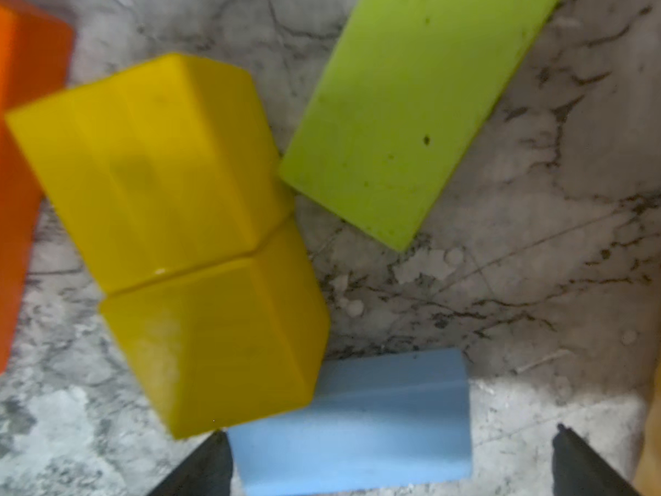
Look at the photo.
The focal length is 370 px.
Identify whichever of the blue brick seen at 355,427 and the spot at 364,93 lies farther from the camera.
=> blue brick seen at 355,427
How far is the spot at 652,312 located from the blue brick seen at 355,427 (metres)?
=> 0.085
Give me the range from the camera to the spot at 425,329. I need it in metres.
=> 0.098
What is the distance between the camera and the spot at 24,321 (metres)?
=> 0.115
